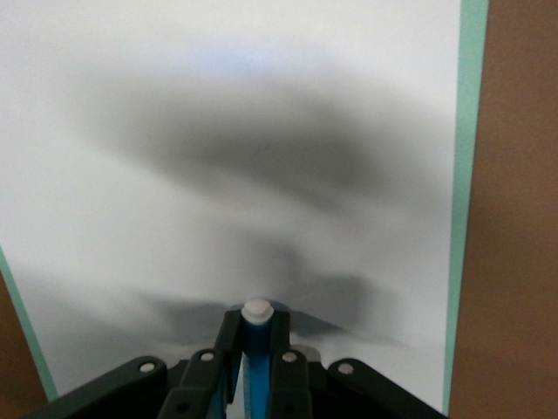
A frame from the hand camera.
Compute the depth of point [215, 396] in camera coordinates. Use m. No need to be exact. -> Approx. 0.10 m
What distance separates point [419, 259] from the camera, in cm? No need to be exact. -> Approx. 15 cm
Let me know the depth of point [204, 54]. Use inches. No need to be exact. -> Approx. 5 in
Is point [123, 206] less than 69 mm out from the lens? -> No
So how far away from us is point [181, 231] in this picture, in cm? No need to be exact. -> Approx. 16 cm
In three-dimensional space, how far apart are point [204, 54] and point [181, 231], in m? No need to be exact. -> Approx. 0.08 m
